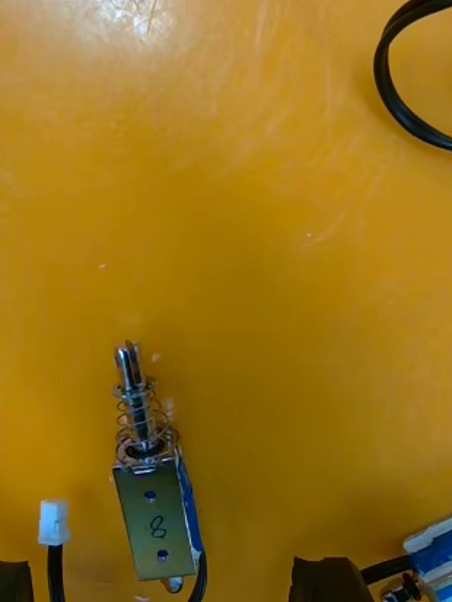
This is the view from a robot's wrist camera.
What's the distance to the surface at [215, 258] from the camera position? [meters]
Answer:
Roughly 0.119 meters.
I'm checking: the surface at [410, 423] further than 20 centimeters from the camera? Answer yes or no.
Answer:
no
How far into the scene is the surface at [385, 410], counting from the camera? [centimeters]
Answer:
The depth is 13.2 centimeters.
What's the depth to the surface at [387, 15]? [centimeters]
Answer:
Approximately 11.0 centimeters.
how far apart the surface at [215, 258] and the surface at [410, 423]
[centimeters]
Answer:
Estimated: 5.9 centimeters.
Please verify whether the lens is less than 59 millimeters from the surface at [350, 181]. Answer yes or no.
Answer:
no
